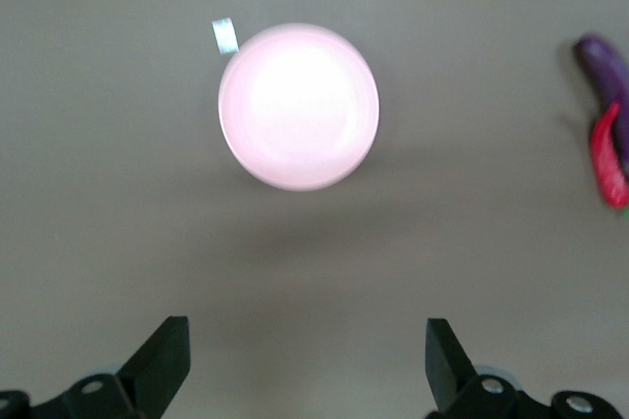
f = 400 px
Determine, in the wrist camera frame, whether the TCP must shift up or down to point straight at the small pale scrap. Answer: up
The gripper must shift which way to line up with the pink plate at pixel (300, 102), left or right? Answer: left
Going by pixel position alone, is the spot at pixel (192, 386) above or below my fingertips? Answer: below
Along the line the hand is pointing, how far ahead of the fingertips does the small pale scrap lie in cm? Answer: about 34.7 centimetres
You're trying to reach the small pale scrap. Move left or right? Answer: left
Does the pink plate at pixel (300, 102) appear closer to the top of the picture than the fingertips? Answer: yes
